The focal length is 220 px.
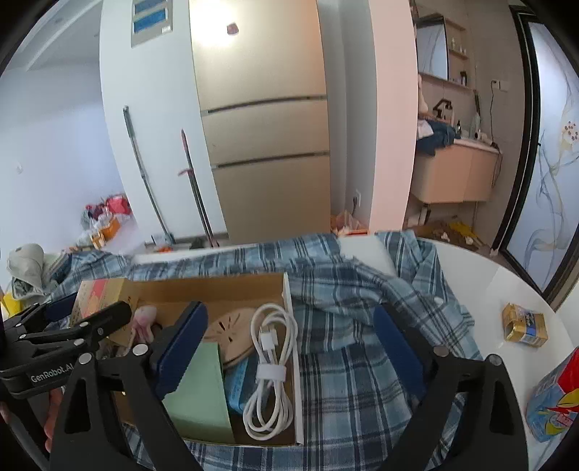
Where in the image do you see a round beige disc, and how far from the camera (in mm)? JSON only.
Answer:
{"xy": [235, 326], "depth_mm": 203}

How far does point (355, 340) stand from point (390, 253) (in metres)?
0.166

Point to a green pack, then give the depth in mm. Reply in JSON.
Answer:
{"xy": [199, 399], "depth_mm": 141}

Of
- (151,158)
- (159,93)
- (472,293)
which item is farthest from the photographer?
(151,158)

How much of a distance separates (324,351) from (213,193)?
1.473 metres

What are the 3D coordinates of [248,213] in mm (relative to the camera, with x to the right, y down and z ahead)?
(-189, -136, 1039)

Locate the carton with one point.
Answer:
(98, 294)

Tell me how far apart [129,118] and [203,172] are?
0.725 meters

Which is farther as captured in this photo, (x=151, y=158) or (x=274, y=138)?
(x=151, y=158)

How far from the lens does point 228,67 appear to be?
0.649 metres

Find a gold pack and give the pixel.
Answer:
[525,322]

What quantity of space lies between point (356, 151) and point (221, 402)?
53.48 inches

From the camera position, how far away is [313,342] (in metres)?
0.220

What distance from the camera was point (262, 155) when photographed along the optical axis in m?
0.886

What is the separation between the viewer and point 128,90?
0.952m

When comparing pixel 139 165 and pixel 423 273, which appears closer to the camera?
pixel 423 273

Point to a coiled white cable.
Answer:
(270, 362)

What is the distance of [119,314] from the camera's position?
0.124 meters

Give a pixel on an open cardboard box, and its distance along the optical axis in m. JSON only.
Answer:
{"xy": [217, 286], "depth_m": 0.259}

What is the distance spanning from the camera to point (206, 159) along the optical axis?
4.397 feet

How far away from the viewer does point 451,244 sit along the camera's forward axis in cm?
142.8

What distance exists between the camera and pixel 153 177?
1.363 m

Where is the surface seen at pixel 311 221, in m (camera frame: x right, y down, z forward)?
(0.112, -0.099, 1.089)
